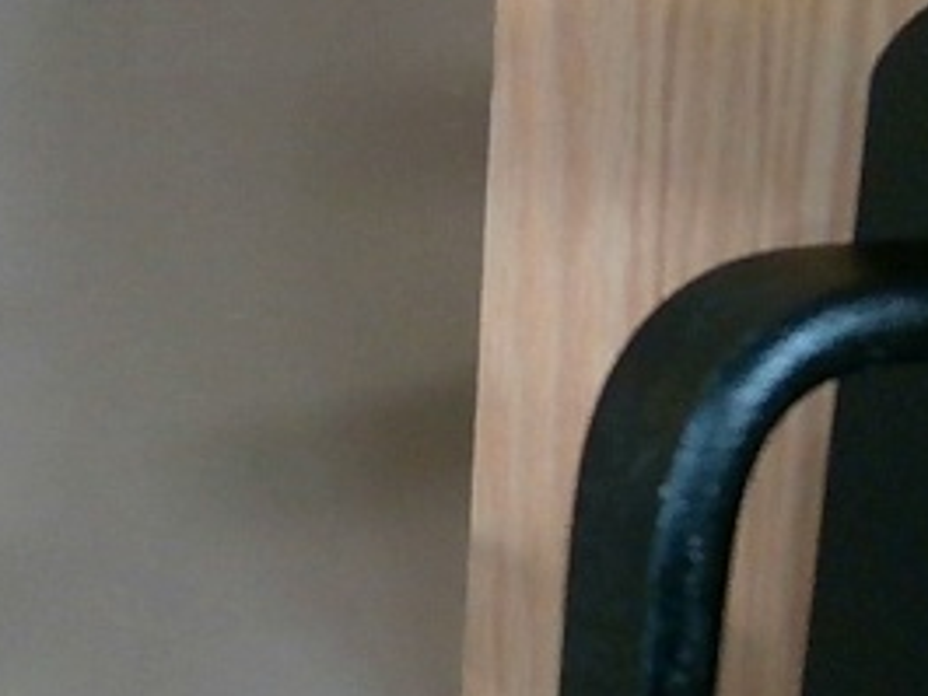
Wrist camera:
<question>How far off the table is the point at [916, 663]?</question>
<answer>25.2 centimetres.</answer>
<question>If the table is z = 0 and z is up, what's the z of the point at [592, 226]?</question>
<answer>18.6 centimetres.</answer>
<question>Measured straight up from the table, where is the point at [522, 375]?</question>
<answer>17.1 centimetres.</answer>
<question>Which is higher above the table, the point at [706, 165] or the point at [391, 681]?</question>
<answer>The point at [706, 165].</answer>
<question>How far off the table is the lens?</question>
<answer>34.2 centimetres.</answer>
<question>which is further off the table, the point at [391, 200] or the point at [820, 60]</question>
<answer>The point at [820, 60].</answer>
